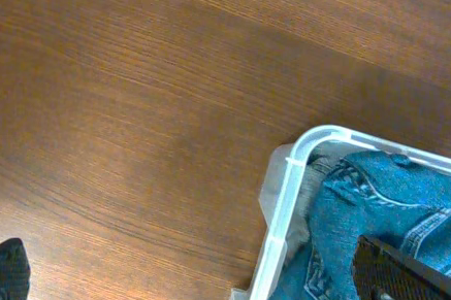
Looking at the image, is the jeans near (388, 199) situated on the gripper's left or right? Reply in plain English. I'd say right.
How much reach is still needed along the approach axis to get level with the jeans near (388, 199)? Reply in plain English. 4.8 inches from the fingertips.
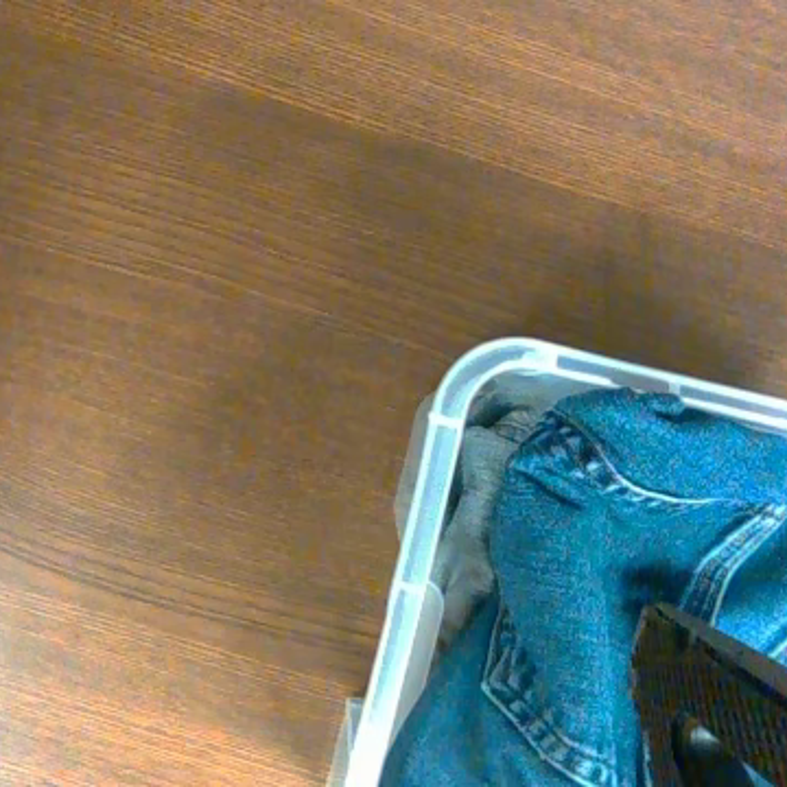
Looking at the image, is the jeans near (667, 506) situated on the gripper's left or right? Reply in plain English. I'd say right.
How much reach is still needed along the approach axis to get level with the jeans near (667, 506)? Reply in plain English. 5.2 inches from the fingertips.
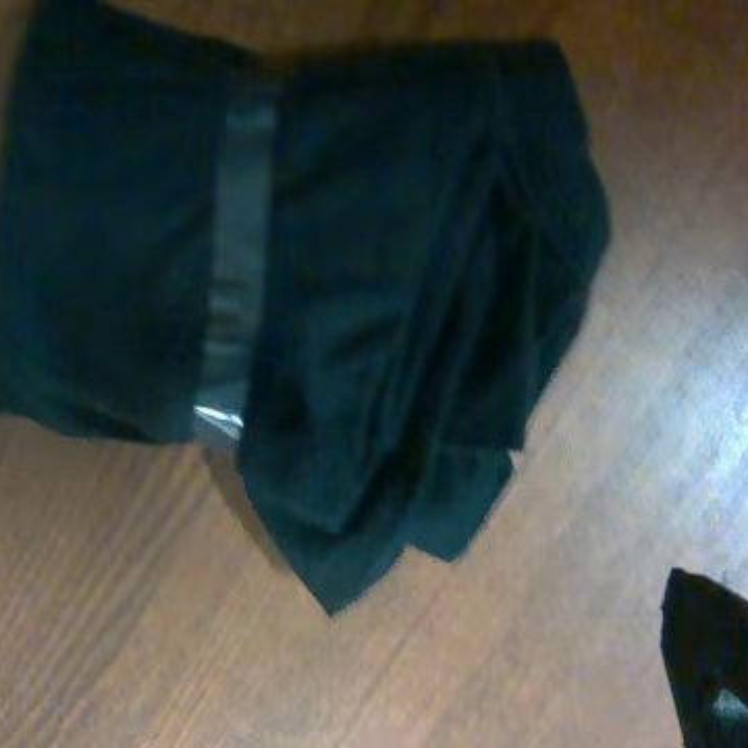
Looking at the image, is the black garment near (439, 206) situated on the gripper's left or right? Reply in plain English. I'd say right.
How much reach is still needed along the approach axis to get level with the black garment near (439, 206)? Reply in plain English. 4.0 inches from the fingertips.
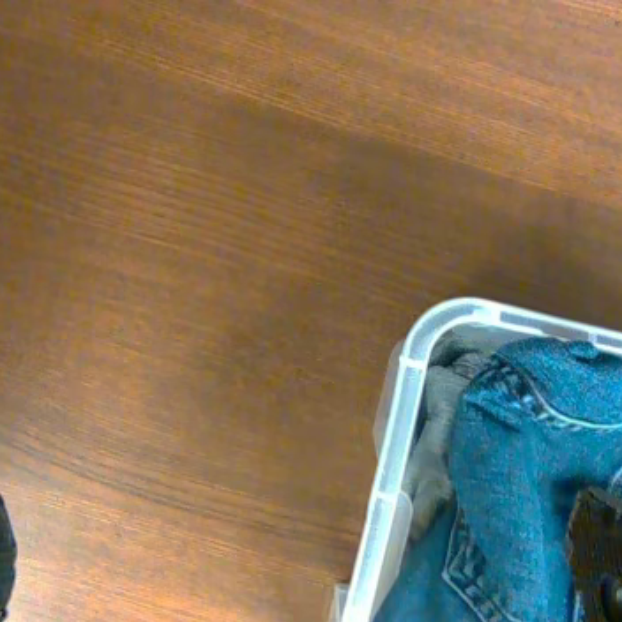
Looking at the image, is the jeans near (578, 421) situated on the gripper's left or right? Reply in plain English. I'd say right.
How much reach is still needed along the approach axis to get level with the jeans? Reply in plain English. 5.1 inches from the fingertips.
